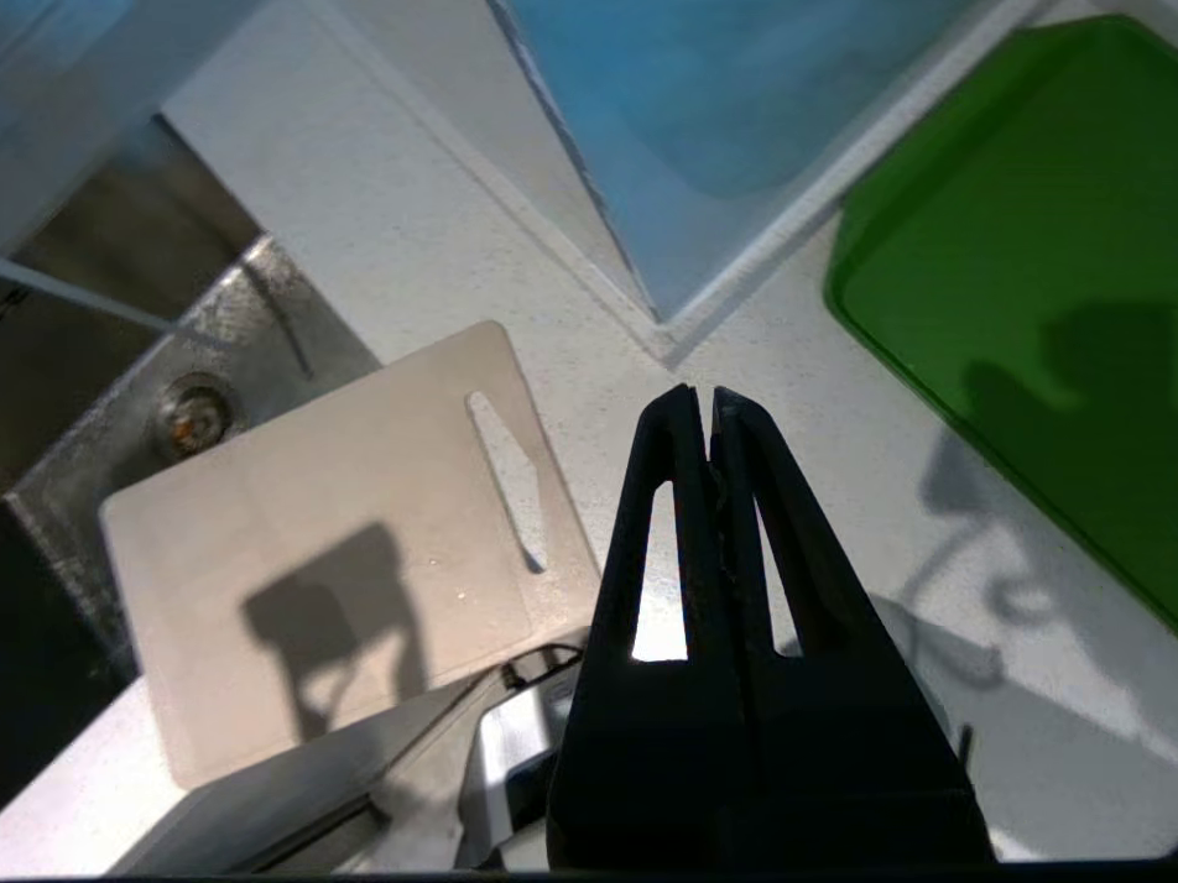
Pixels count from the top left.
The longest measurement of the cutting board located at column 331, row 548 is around 38.9 cm.
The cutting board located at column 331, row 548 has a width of 25.8 cm.
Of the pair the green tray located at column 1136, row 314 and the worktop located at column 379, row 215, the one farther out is the worktop.
